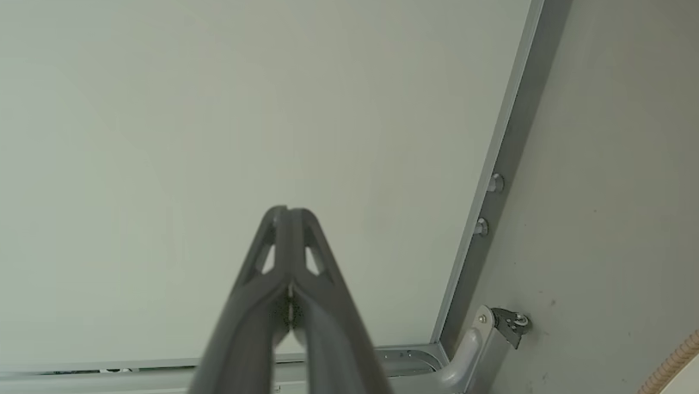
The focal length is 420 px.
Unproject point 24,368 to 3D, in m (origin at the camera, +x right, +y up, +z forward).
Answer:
(-0.677, -0.366, 0.783)

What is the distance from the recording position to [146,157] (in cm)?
62.1

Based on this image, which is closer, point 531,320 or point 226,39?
point 226,39

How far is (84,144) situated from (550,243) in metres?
0.76

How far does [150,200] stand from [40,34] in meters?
0.29

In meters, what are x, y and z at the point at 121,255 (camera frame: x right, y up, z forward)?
(-0.402, -0.107, 0.696)

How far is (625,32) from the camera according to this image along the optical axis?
59.5cm

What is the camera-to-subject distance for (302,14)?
0.58 meters

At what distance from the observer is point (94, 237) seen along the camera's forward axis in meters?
0.67

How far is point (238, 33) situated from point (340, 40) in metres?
0.15

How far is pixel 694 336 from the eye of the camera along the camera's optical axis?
1.204ft

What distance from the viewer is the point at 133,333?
0.79 meters

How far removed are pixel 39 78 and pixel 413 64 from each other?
54.5 centimetres

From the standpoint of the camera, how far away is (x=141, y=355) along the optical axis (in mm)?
829

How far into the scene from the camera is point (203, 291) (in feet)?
2.56

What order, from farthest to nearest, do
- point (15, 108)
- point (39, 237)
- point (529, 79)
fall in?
point (529, 79)
point (39, 237)
point (15, 108)

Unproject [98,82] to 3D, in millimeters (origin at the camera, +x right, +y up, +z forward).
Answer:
(-357, 165, 548)

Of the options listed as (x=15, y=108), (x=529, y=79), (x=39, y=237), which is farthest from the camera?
(x=529, y=79)

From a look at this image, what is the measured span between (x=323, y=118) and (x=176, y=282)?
412 mm

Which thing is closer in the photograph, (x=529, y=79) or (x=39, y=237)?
(x=39, y=237)

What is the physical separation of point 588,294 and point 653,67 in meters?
0.32

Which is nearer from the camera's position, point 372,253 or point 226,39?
point 226,39

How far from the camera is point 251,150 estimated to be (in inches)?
25.99
